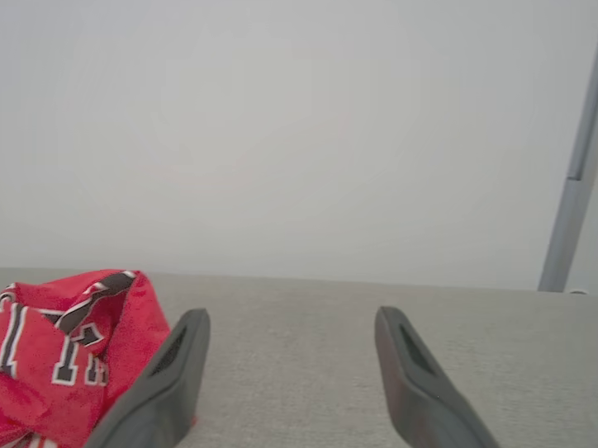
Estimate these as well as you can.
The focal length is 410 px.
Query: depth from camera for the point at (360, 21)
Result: 57.6 centimetres.
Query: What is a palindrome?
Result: A palindrome is a word or phrase that reads the same forwards and backwards.
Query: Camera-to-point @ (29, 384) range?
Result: 21.7 centimetres.
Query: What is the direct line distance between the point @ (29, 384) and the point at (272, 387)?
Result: 16.3 centimetres.
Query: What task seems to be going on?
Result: The gripper may be about to handle the red cloth, but it isn't holding anything yet.
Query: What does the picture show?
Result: A crumpled red cloth with black and white markings lies on a grey speckled surface in front of a plain pale wall, with two dark gripper fingers in the foreground.
